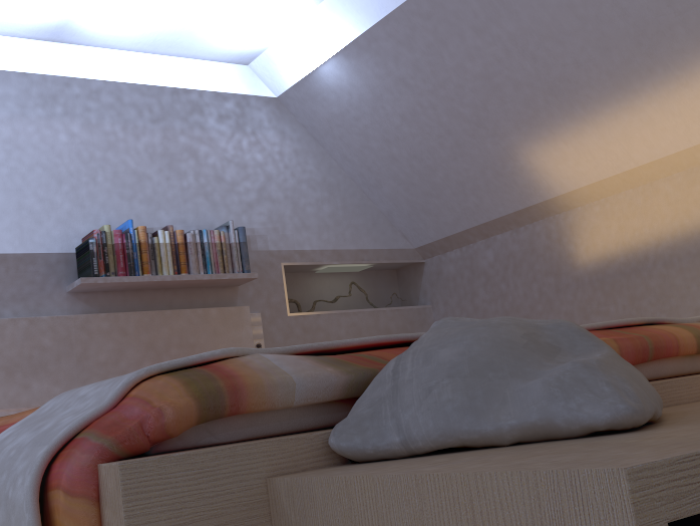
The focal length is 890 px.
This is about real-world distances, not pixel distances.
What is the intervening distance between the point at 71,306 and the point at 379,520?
3.46 meters

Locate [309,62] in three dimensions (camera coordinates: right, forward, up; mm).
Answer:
(-217, 4792, 1068)

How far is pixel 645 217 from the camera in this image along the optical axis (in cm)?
417

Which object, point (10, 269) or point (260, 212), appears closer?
point (10, 269)

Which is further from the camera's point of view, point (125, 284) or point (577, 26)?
point (125, 284)

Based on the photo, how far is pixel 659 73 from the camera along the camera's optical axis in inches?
146

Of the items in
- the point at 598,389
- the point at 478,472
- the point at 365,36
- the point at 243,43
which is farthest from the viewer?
the point at 243,43

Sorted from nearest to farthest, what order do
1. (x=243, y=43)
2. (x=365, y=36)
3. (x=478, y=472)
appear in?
(x=478, y=472) < (x=365, y=36) < (x=243, y=43)

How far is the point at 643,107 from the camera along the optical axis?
3.88 m

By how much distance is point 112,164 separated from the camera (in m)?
4.50

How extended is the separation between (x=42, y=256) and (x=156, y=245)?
1.74ft

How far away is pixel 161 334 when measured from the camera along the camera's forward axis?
4339 millimetres

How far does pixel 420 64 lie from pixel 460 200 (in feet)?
2.86

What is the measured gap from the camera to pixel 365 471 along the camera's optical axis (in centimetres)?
113

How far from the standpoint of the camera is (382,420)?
51.6 inches

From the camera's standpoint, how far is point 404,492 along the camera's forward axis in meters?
1.00

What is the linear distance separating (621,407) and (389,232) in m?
4.24

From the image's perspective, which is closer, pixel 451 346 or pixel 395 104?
pixel 451 346

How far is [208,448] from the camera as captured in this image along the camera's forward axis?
1.30 metres

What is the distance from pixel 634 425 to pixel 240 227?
11.6ft

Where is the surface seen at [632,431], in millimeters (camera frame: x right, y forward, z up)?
(385, 1207, -229)

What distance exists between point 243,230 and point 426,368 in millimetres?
3301

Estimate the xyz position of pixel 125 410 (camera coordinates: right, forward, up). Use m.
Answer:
(-0.33, 1.31, -0.22)
